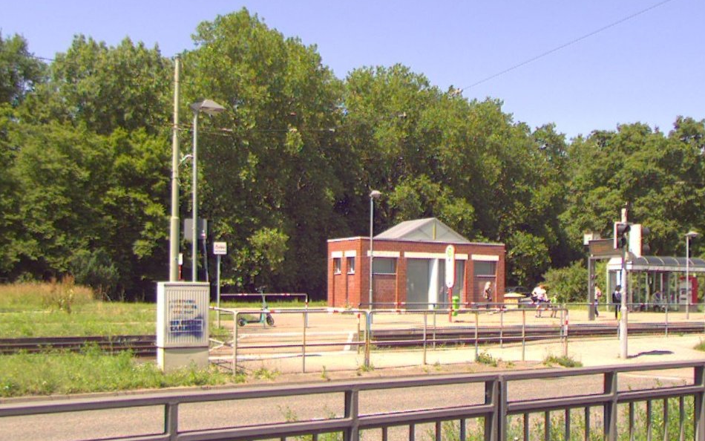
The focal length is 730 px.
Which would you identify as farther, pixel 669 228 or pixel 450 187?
pixel 450 187

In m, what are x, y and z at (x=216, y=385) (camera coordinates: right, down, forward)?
(-2.05, 2.38, 10.84)

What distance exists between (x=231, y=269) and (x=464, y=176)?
28.3m

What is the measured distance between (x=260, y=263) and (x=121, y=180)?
1150 centimetres

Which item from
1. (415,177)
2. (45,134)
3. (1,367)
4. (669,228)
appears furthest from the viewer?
(415,177)

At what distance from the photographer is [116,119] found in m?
62.2

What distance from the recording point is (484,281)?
3504cm

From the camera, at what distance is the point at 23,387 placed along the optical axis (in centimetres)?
964

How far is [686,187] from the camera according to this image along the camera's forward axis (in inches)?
2386

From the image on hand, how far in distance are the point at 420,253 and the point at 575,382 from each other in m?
23.0

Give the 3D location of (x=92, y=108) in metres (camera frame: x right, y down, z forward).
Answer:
(-20.62, -8.50, 58.54)

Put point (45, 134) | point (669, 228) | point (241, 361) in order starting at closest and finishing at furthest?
point (241, 361) → point (45, 134) → point (669, 228)

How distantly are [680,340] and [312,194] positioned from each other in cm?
4308

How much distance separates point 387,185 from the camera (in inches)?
3019

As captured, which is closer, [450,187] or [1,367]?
[1,367]

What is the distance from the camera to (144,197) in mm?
50514

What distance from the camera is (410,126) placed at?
71778mm

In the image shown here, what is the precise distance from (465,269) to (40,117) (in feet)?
130

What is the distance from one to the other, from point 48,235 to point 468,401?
43.0 m

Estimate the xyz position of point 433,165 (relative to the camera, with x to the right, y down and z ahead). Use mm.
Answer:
(8082, -5180, 74164)

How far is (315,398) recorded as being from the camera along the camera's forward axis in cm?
982

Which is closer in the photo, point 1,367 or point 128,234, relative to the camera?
point 1,367

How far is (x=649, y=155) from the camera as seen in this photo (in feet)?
202
